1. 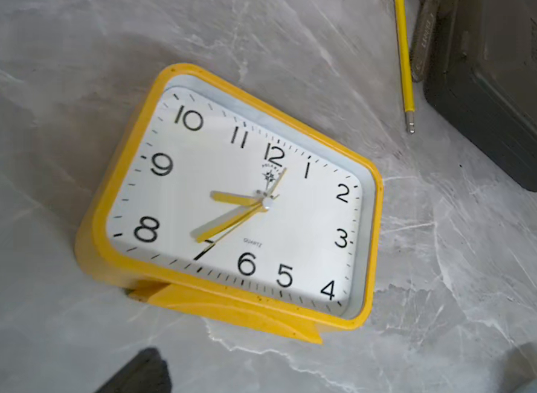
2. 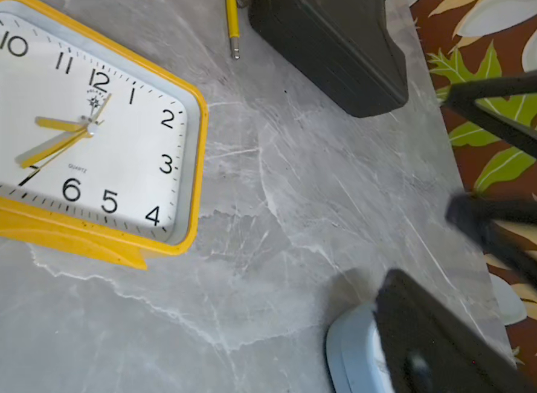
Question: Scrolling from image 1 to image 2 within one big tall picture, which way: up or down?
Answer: Down

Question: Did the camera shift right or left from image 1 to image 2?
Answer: Right

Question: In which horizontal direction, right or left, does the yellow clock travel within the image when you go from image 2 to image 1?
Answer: Right

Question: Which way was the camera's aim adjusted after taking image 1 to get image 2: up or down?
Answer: Down

